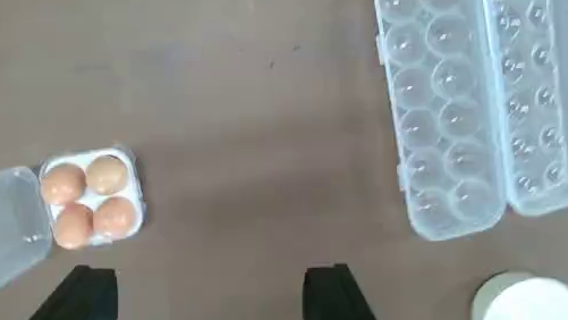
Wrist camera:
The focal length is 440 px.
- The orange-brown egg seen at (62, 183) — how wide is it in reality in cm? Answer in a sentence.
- I'd estimate 4.4 centimetres.
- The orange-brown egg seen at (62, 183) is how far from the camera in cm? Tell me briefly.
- Depth: 45.1 centimetres.
